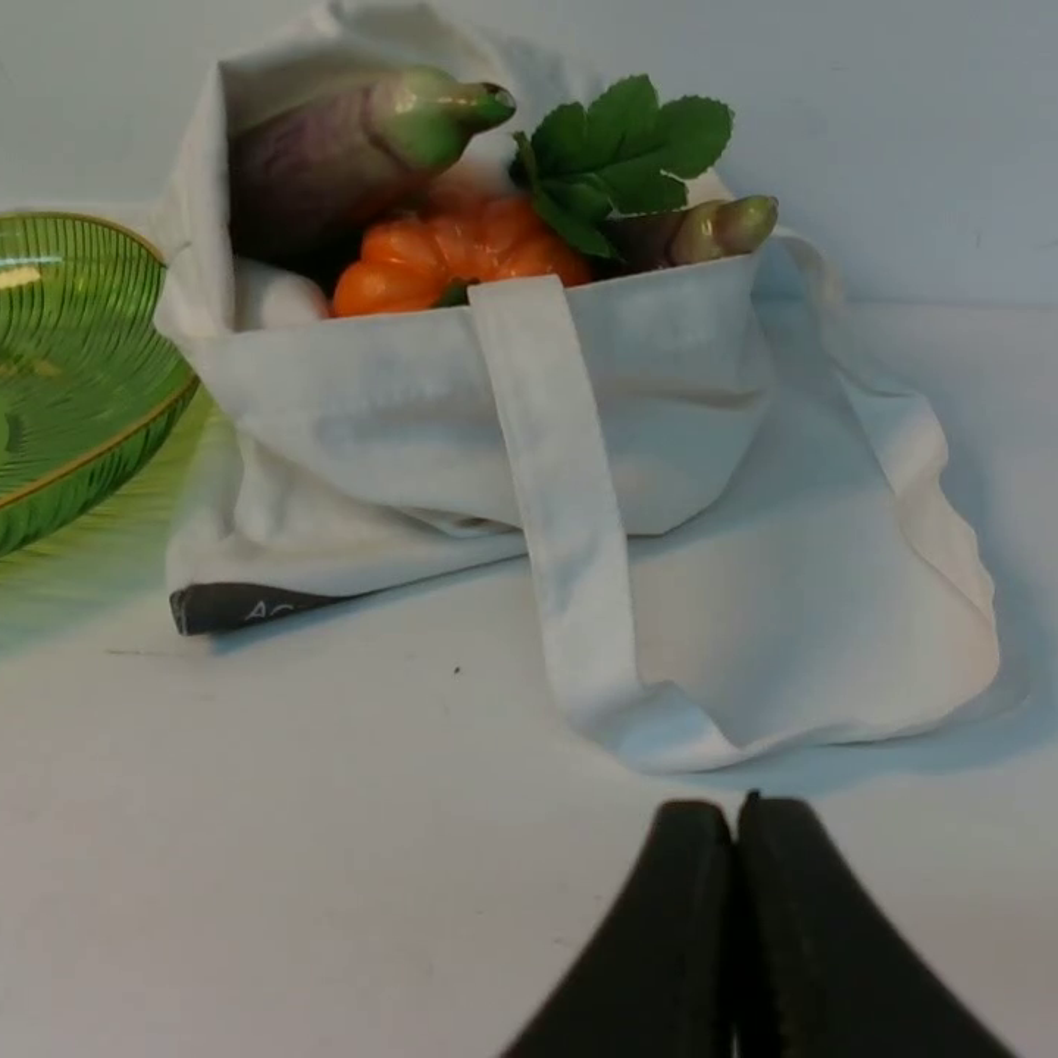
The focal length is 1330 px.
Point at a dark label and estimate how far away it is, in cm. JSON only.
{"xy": [237, 604], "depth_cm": 35.8}
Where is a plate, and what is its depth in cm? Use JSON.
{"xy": [88, 470], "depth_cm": 38.2}
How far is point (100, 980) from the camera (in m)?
0.28
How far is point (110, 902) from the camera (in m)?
0.29
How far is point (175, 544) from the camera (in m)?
0.37
